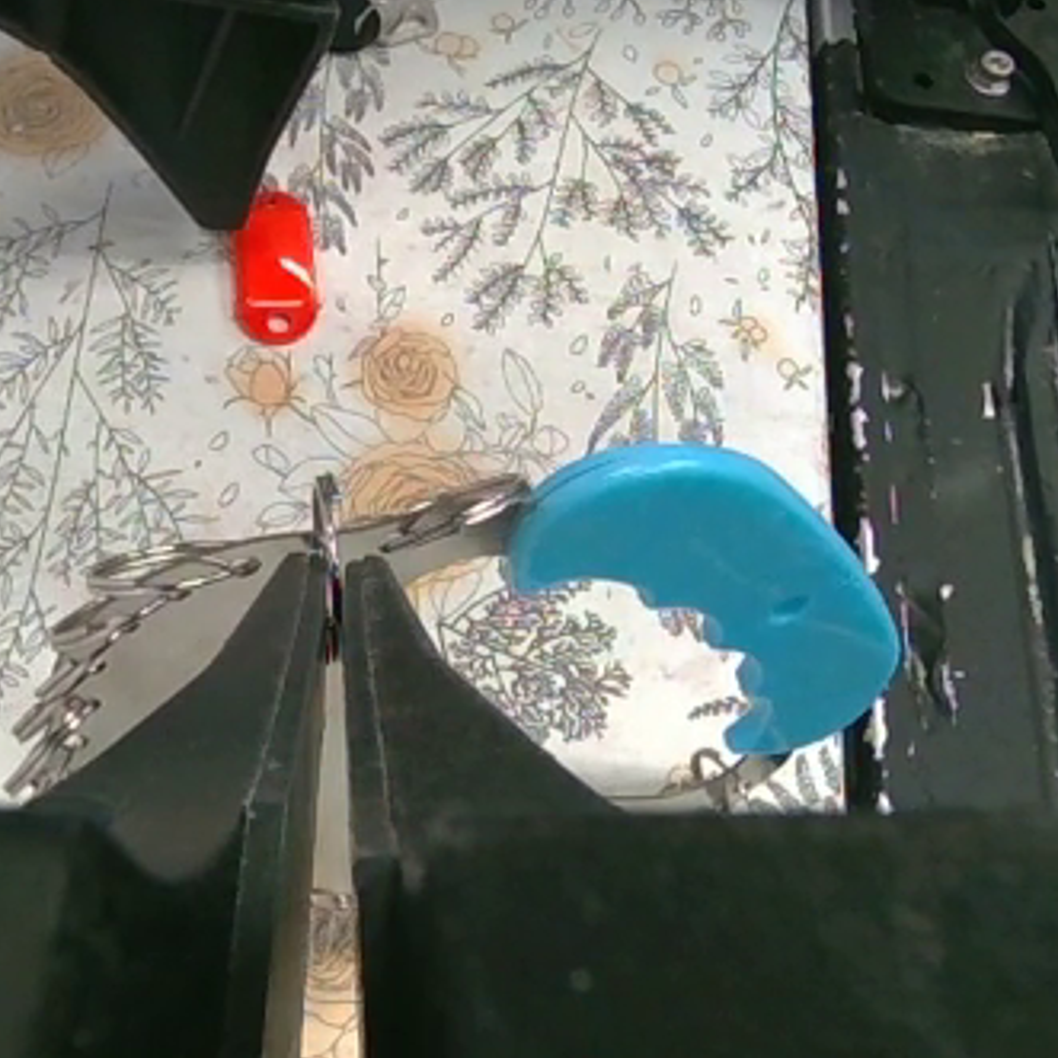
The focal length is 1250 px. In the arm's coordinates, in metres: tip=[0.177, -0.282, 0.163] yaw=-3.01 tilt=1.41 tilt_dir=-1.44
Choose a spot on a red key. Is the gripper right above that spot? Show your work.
Red key: at (276, 241)
Going straight down, the gripper lands at: (319, 844)
Offset right in the image: about -0.015 m
Offset up in the image: about 0.154 m
Image right, in the arm's axes = (cos(yaw), sin(yaw)) = (cos(-3.01), sin(-3.01)) = (-0.991, -0.131)
Image up, in the arm's axes = (-sin(yaw), cos(yaw)) = (0.131, -0.991)
Move = offset right * image right + offset up * image up = -0.015 * (-0.991, -0.131) + 0.154 * (0.131, -0.991) = (0.035, -0.151) m
New position = tip + move = (0.177, -0.282) + (0.035, -0.151) = (0.212, -0.433) m
Distance to move = sqrt(0.035^2 + (-0.151)^2) = 0.155 m
Lined up (within 0.02 m)? 0.155 >= 0.02, so no
